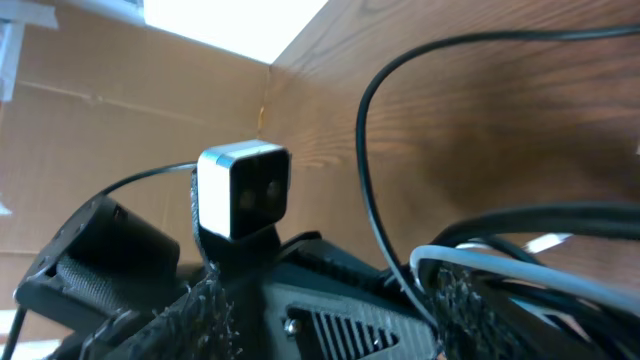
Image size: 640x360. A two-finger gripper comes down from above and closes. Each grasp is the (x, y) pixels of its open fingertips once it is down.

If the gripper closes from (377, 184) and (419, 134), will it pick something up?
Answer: No

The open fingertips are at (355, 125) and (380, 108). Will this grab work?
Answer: Yes

